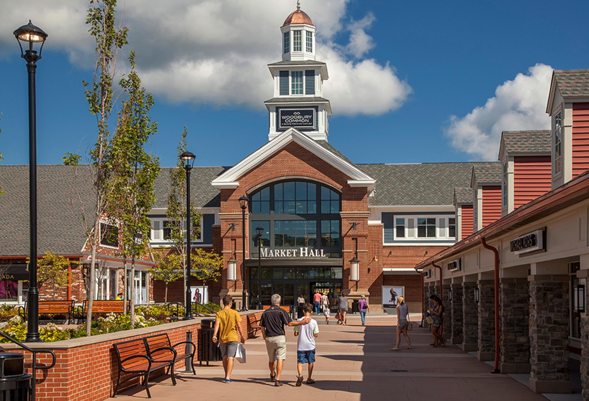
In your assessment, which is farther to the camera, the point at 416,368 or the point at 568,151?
the point at 416,368

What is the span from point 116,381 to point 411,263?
37.5 m

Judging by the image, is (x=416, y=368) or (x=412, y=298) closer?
(x=416, y=368)

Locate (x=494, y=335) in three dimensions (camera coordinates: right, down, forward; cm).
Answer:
(527, 355, 1727)

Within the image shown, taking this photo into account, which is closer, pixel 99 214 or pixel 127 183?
pixel 99 214

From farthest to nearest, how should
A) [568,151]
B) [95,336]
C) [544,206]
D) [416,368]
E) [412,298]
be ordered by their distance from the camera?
[412,298], [416,368], [568,151], [95,336], [544,206]

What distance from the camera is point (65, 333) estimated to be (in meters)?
12.4

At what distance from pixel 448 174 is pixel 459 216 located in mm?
22020

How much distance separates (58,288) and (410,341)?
21.1m

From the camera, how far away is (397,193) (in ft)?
163

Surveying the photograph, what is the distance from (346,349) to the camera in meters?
21.1

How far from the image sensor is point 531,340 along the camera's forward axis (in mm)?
12512

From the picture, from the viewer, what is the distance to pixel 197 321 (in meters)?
17.8

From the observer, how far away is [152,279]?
48621 millimetres

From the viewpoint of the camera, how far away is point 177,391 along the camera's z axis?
12.3m

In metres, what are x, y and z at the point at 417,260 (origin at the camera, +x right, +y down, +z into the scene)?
(8.91, 4.35, 47.35)

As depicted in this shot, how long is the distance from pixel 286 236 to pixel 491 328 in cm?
3032

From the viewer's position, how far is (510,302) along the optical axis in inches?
574

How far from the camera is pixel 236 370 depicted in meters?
15.3

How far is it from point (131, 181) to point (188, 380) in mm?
8938

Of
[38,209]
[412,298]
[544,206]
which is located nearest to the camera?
[544,206]

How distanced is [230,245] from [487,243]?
107 feet

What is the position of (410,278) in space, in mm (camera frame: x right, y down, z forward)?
(8475, 5652, 47795)
